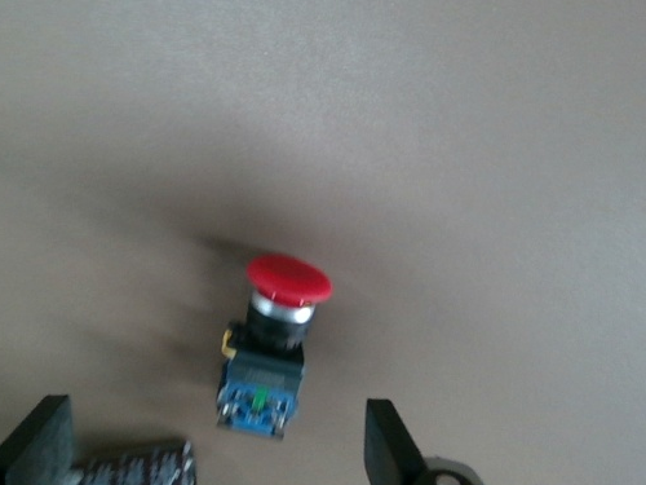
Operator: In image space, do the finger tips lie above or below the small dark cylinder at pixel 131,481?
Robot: above
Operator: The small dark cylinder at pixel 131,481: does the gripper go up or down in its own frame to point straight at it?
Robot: down
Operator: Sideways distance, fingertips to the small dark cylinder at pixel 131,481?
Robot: left: 5.0 centimeters
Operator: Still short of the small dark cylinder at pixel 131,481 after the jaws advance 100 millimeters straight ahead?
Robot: no
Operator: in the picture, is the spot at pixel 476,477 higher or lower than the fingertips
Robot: lower
